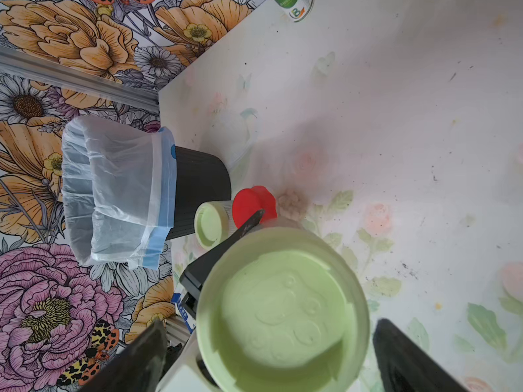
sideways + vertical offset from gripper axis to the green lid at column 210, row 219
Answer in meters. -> 0.105 metres to the left, then 0.108 metres down
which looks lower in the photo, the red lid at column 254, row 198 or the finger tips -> the finger tips
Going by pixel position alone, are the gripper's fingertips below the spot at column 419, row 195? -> yes
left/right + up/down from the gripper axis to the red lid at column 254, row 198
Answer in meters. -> 0.025 metres to the left, then 0.051 metres down
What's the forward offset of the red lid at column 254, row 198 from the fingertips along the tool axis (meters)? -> 0.228 metres
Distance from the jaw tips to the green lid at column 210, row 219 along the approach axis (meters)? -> 0.269 metres
